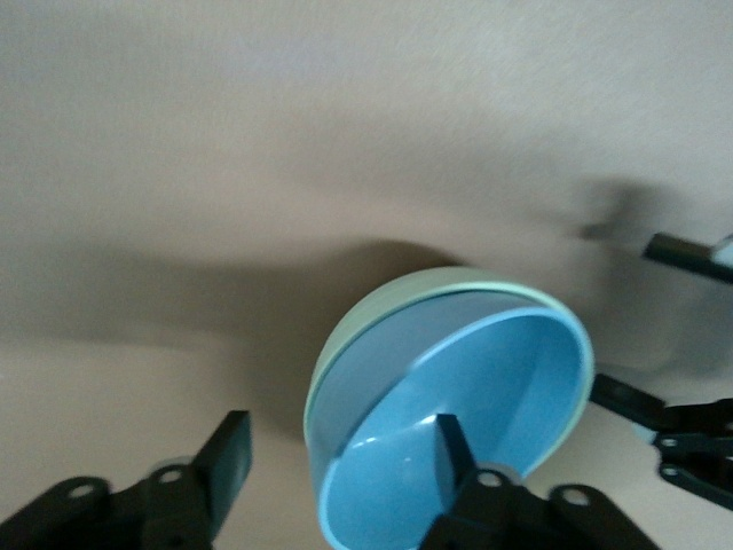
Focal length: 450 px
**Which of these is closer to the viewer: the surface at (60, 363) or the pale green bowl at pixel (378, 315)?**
the pale green bowl at pixel (378, 315)

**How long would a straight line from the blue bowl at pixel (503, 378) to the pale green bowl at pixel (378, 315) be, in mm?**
93 millimetres

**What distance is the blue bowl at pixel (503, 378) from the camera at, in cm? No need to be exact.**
23 centimetres

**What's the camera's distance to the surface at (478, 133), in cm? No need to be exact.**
20 centimetres

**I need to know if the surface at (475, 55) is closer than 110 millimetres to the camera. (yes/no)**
no

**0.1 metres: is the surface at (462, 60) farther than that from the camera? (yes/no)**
yes

